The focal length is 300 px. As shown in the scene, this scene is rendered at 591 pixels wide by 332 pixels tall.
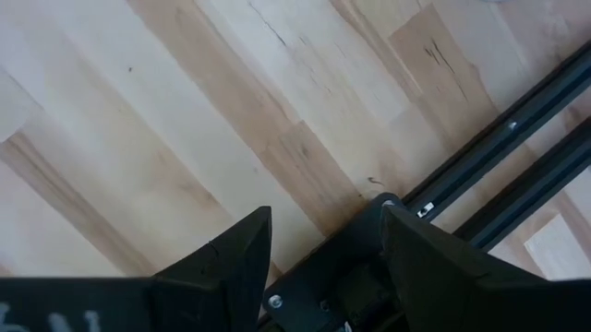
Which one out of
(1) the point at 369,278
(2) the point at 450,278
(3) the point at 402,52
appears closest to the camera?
(2) the point at 450,278

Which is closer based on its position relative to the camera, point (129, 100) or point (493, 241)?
point (129, 100)

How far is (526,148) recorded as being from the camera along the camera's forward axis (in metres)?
0.262

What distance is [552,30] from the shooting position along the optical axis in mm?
250

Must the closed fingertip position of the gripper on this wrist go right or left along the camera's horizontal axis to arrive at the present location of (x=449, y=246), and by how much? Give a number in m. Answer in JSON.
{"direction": "right", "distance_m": 0.026}

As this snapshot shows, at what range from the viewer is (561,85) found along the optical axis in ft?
0.791

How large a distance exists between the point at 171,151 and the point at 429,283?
0.195 meters

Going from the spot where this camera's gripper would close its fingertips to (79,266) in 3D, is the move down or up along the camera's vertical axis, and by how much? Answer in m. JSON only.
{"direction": "down", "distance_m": 0.055}

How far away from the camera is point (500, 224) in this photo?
0.250m

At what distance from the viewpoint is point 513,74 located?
0.251 meters

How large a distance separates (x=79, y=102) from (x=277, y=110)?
13.5 centimetres

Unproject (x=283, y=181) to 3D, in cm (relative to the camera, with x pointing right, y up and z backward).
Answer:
(-1.0, -1.1, -23.4)

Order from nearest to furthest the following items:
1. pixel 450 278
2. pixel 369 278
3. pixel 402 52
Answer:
pixel 450 278 < pixel 369 278 < pixel 402 52

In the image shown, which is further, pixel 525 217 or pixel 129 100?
pixel 525 217

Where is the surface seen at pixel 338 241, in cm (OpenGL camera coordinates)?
(3.0, -5.4, -22.3)

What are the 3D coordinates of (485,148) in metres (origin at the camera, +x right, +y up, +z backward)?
(0.147, 0.015, -0.236)

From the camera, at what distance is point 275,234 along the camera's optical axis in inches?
9.42

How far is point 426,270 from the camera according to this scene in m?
0.074

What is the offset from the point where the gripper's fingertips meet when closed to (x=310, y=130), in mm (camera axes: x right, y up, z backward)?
(0, 46, -122)

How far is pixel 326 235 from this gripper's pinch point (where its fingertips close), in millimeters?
142

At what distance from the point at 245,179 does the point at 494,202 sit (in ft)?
0.695

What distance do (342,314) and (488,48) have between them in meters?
0.233

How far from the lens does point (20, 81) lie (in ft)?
0.649

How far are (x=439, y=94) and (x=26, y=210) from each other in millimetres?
317

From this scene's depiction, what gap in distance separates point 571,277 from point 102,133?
1.396 feet

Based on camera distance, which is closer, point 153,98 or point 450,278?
point 450,278

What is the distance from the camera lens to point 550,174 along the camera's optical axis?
0.250 m
